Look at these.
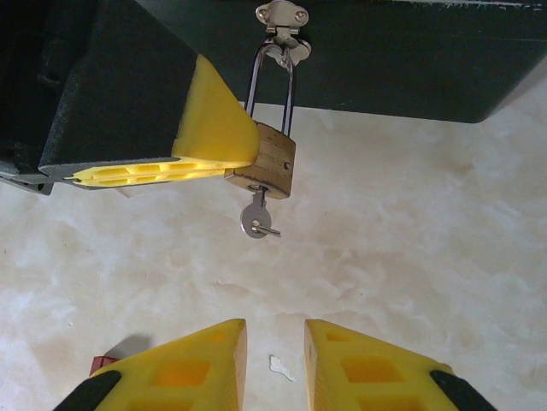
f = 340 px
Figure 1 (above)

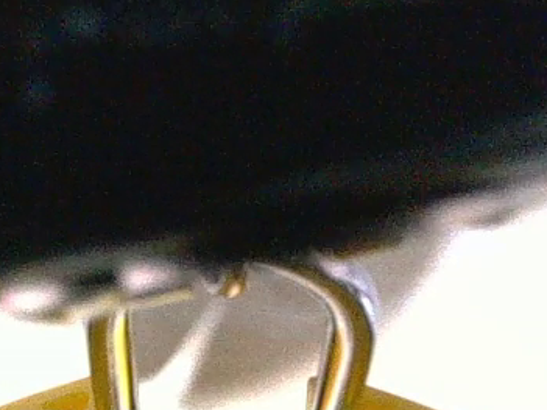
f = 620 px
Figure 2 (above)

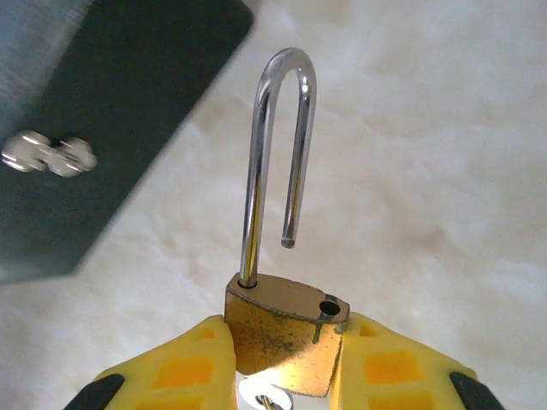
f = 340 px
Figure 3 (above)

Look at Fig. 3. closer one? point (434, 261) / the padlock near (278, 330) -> The padlock near (278, 330)
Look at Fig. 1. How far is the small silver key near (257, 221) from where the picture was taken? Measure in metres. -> ~0.136 m
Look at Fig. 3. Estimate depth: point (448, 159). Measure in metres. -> ~0.147 m
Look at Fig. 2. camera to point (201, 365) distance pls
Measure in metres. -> ~0.102 m
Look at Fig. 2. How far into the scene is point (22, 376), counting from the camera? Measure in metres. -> ~0.095 m
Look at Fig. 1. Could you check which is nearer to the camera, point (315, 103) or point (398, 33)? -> Point (398, 33)
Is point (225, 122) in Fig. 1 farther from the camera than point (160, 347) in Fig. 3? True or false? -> True
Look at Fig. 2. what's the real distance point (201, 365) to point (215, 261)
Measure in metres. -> ~0.017 m
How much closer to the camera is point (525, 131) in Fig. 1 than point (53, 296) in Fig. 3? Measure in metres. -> 0.079 m
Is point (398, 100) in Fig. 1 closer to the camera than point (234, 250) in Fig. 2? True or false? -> False
